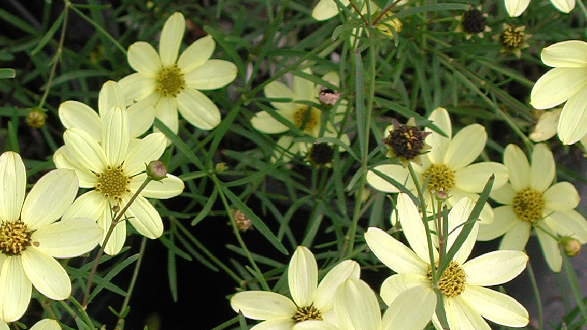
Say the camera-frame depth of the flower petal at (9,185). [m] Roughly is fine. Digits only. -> 0.27
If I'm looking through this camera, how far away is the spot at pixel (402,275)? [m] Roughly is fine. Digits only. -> 0.27
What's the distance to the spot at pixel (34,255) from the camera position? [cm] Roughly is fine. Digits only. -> 27
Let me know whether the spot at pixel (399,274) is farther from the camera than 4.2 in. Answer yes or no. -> yes
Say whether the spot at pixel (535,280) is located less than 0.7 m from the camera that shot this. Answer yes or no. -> yes
